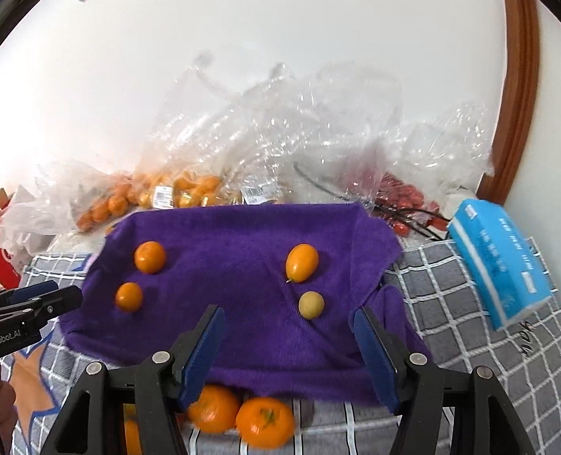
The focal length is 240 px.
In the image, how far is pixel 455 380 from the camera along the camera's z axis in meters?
0.055

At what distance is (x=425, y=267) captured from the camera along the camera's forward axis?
0.248m

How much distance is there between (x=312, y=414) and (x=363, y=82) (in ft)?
0.939

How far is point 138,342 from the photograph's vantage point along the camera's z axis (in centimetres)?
20.1

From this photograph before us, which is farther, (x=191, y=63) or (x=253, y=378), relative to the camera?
(x=191, y=63)

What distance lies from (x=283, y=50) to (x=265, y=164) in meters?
0.199

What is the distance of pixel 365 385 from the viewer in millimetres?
143

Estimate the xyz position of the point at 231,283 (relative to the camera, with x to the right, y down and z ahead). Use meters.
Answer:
(-0.054, 0.060, 0.256)

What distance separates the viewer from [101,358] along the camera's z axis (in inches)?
6.93

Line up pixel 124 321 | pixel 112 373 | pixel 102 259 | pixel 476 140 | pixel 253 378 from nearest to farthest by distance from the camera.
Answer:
pixel 112 373 < pixel 253 378 < pixel 124 321 < pixel 102 259 < pixel 476 140

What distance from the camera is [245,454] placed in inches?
4.96

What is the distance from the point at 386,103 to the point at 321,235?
0.564 ft

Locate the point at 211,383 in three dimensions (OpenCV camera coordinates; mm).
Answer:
(-55, 119, 156)

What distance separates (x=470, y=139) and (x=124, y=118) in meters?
0.603

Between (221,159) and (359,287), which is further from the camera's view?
(221,159)

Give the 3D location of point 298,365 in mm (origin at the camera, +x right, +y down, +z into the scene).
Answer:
(15, 116, 183)

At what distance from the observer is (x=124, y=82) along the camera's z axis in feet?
1.065

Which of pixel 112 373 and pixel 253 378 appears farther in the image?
pixel 253 378

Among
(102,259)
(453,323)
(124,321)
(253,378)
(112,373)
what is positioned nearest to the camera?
(112,373)

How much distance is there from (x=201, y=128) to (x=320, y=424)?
0.392 meters

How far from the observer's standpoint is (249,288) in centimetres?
24.9

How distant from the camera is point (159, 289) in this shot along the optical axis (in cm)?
25.3

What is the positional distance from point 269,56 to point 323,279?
338 mm
